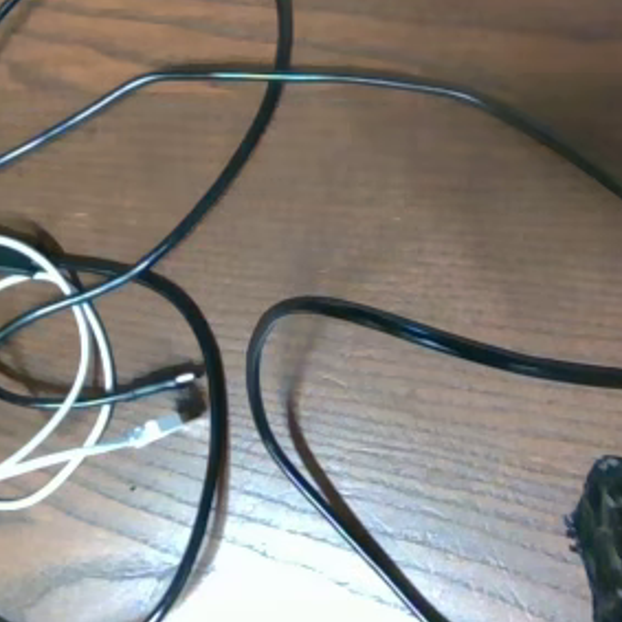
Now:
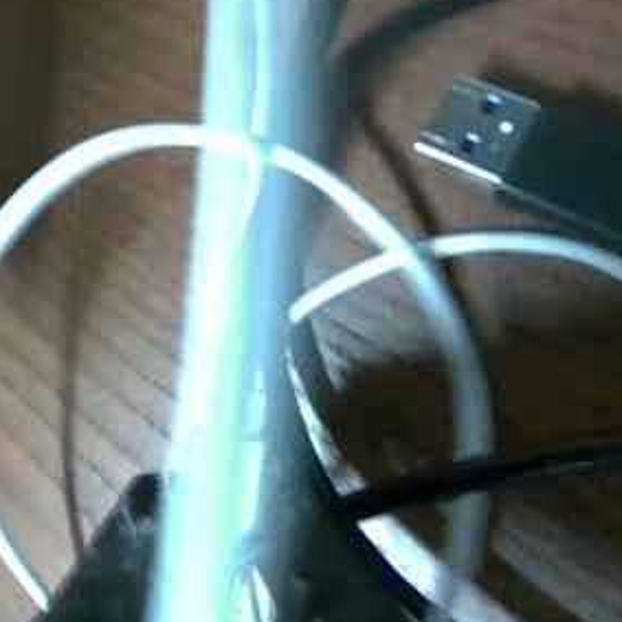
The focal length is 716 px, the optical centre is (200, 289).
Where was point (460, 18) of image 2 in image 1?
out of view
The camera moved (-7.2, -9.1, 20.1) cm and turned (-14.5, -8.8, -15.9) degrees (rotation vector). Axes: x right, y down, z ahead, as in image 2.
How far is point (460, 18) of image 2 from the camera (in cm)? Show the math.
Same point in image 1: out of view, so can't triangulate
Estimated depth ≈ 10.6 cm
